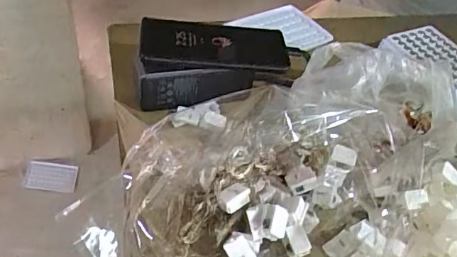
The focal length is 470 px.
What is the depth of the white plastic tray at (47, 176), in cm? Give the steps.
Edge pixels: (25, 173), (76, 179)
Physical size ≈ 14.5 cm
Size in pixels = sqrt((76 - 25)^2 + (179 - 173)^2) = 51 px
Distance from the camera = focal length * physical size / size in pixels = 470 * 14.5 / 51 = 133.6 cm
